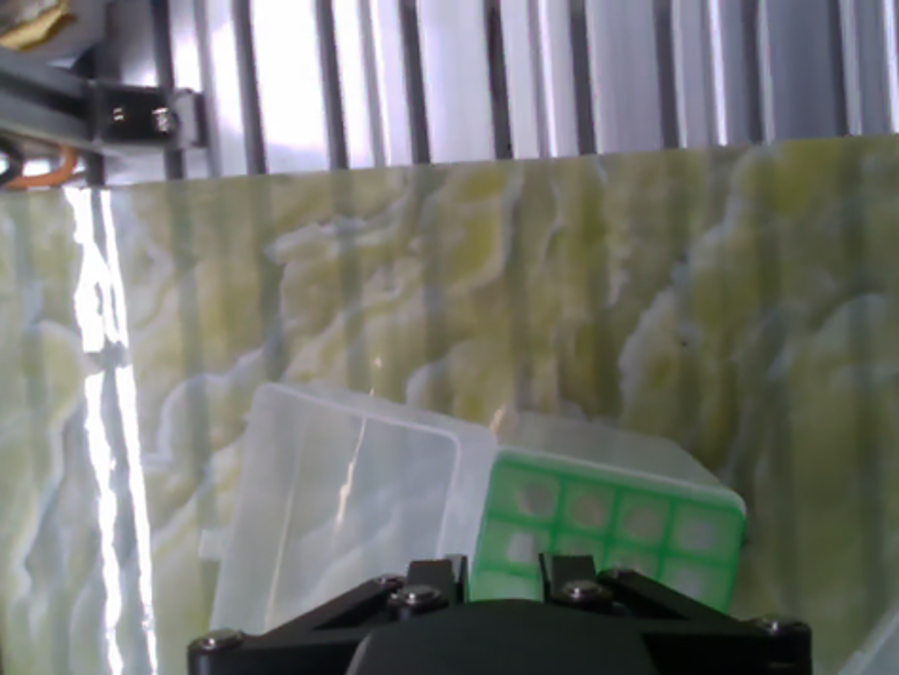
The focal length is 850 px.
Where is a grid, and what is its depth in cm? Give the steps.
Pixel: (537, 518)
Opposite edges: (486, 517), (735, 556)
Size in the image = sqrt((735 - 486)^2 + (556 - 517)^2) = 252 px
Real size: about 8.1 cm
Depth = focal length * real size / size in the image = 850 * 8.1 / 252 = 27.3 cm
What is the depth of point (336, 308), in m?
0.41
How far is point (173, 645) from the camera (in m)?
0.42
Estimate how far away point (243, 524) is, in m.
0.42
